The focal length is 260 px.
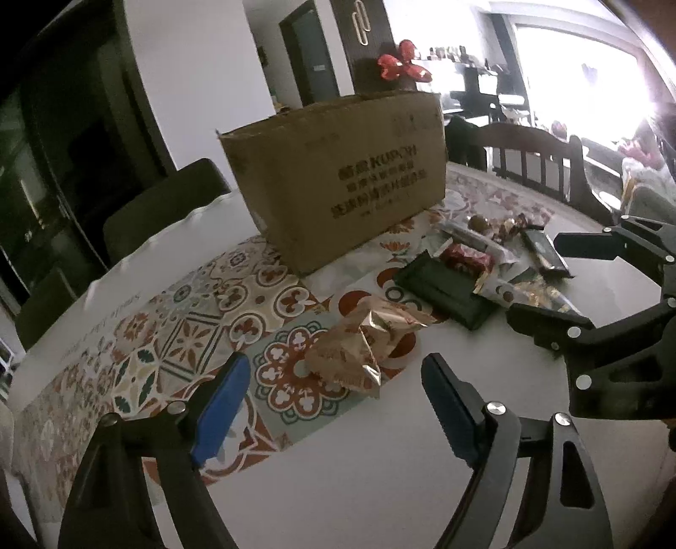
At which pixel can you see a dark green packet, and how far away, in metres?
[444, 292], 0.202 metres

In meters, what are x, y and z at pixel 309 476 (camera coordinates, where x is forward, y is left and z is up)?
(0.131, 0.016, -0.119)

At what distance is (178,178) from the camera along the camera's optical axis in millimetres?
535

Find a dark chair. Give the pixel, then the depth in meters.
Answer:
(160, 203), 0.525 meters

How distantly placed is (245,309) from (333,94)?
10.049 ft

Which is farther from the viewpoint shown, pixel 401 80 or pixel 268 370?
pixel 401 80

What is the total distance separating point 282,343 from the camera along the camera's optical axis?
8.45 inches

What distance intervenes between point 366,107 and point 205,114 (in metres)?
1.23

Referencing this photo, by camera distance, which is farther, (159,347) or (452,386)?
(159,347)

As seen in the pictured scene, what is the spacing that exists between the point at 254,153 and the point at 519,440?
8.73 inches

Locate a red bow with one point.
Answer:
[402, 63]

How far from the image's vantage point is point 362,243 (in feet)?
0.94

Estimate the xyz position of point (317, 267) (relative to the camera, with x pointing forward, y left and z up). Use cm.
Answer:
(26.9, 1.7, 2.0)

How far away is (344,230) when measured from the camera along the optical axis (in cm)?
26.0

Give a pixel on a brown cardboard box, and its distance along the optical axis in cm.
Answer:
(338, 178), 22.1 cm

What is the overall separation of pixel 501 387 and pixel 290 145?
23.7 cm

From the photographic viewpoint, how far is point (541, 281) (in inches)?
7.07

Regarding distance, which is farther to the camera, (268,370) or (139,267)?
(139,267)

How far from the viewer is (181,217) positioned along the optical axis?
0.56m

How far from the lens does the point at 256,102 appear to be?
1058 mm

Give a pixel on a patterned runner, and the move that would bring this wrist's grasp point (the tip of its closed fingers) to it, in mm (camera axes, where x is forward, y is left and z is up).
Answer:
[189, 321], offset (131, 164, -4)

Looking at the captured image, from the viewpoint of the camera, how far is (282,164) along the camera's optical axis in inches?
7.40
